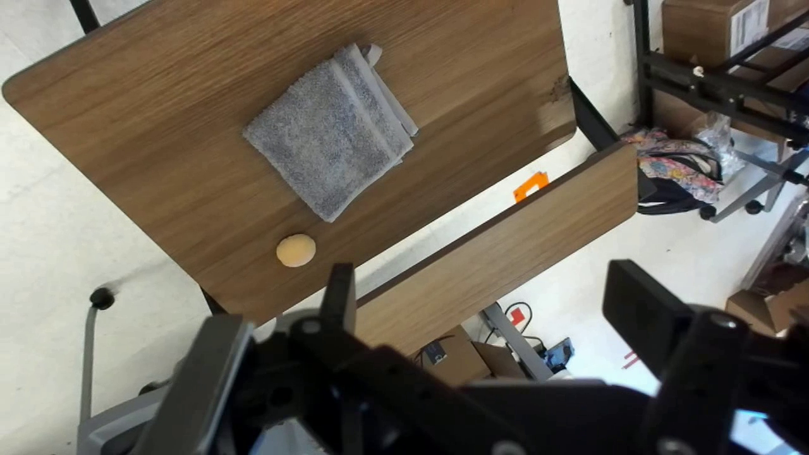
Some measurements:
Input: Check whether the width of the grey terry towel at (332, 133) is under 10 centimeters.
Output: No
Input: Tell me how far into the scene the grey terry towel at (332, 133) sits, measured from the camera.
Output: 0.590 meters
